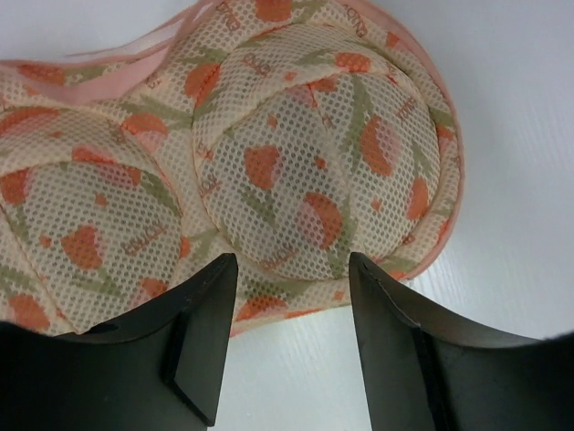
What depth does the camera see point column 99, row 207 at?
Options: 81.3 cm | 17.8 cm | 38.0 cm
17.8 cm
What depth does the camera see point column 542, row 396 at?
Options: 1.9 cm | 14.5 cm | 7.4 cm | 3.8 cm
3.8 cm
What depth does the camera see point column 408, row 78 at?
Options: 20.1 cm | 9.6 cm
20.1 cm
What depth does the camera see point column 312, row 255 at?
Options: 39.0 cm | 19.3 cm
19.3 cm
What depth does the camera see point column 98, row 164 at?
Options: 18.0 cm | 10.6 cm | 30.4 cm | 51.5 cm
18.0 cm
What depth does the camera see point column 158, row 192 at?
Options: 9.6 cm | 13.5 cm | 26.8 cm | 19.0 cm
19.0 cm
